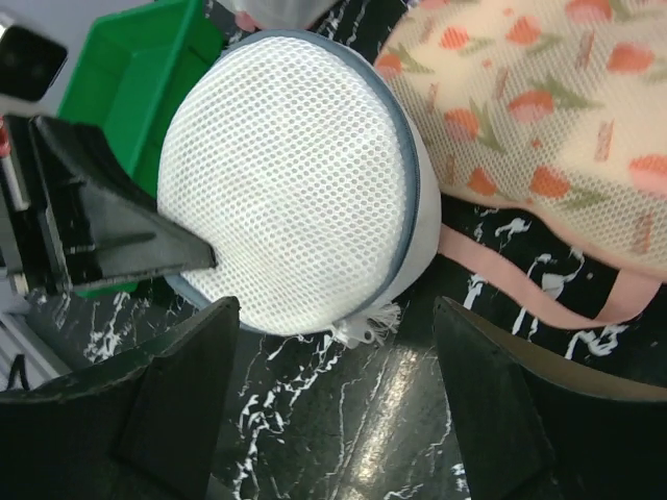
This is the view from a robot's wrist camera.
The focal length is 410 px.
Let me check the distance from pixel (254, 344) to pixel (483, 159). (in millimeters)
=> 251 mm
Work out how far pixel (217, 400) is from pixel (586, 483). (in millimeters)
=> 97 mm
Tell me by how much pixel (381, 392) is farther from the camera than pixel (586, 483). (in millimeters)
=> 244 mm
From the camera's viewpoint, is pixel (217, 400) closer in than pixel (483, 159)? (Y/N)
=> Y
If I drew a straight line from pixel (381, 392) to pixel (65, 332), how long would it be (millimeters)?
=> 468 mm
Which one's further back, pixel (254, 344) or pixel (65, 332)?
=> pixel (65, 332)
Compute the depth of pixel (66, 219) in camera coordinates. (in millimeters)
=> 226 mm
